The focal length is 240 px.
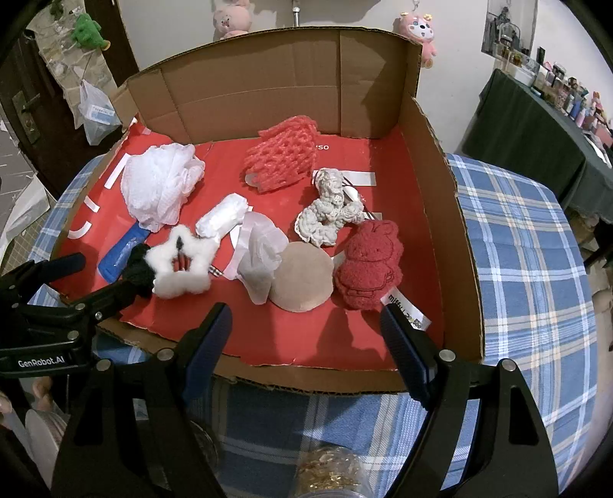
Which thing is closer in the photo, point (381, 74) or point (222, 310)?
point (222, 310)

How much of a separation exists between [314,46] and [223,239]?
0.211 m

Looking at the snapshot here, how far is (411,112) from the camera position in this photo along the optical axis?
0.188m

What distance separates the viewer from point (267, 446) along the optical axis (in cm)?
11.6

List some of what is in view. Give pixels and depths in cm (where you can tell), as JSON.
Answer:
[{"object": "dark cluttered table", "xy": [536, 126]}, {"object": "red plush", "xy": [369, 264], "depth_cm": 14.6}, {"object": "blue plaid tablecloth", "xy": [536, 268]}]

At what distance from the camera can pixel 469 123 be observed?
2.930 feet

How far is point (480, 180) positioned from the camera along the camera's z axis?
22.6 centimetres

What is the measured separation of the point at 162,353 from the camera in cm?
6.8

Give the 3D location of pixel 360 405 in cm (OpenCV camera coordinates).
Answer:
(3.7, 10.7, 12.7)

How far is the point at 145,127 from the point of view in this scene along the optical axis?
0.261 metres

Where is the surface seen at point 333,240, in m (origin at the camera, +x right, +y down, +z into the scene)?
(0.022, -0.003, 0.182)

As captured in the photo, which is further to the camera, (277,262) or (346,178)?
(346,178)

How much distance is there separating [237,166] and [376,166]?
0.511ft

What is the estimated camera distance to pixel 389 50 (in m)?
0.164

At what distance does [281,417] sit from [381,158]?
0.858 ft

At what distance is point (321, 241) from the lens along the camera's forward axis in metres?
0.179

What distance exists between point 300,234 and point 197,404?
0.155m

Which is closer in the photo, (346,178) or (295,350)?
(295,350)
